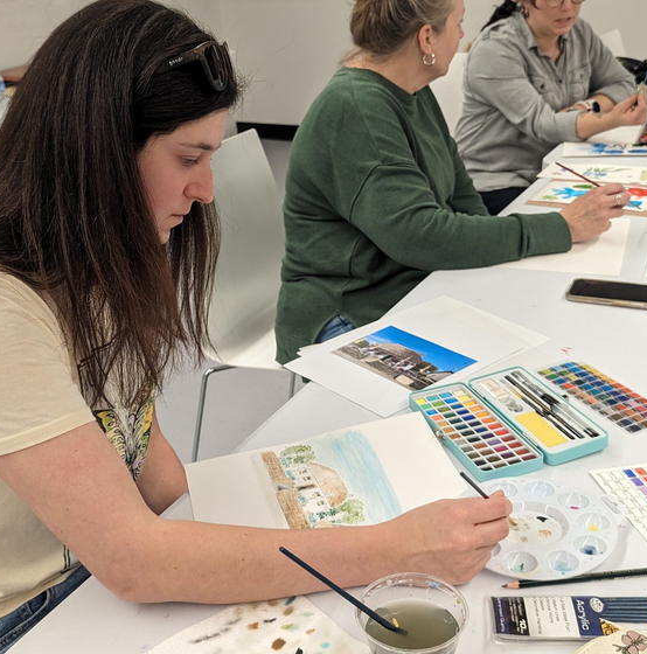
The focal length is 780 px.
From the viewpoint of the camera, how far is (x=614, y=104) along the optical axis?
103 inches

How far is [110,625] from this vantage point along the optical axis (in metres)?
0.77

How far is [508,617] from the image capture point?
2.43 ft

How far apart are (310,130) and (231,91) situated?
2.53 ft

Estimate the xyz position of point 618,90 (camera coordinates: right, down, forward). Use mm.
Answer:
(1007, -807, 2690)

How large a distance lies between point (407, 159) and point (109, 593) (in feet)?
3.55

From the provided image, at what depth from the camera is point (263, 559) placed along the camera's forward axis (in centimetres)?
78

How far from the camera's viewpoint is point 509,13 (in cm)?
258

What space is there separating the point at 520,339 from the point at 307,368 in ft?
1.16

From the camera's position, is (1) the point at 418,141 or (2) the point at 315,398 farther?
(1) the point at 418,141

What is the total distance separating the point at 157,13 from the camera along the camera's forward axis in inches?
33.3

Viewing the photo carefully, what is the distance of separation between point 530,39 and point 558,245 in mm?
1165

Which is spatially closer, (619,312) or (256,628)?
(256,628)

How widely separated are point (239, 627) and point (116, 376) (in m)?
0.34

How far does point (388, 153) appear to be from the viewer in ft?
5.19

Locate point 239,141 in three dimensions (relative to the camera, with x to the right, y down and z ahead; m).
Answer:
(-0.22, -0.48, 2.04)

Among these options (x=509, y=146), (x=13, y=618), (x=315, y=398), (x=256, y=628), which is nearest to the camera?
(x=256, y=628)

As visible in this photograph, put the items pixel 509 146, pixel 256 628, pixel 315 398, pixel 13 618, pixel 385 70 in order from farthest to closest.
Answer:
pixel 509 146, pixel 385 70, pixel 315 398, pixel 13 618, pixel 256 628

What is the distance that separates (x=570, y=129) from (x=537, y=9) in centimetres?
41

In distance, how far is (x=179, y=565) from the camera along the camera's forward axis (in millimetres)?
763

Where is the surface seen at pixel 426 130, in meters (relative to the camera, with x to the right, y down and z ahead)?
(0.24, -0.46, 1.83)

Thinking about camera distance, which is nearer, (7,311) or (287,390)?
(7,311)

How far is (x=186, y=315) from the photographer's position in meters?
1.10
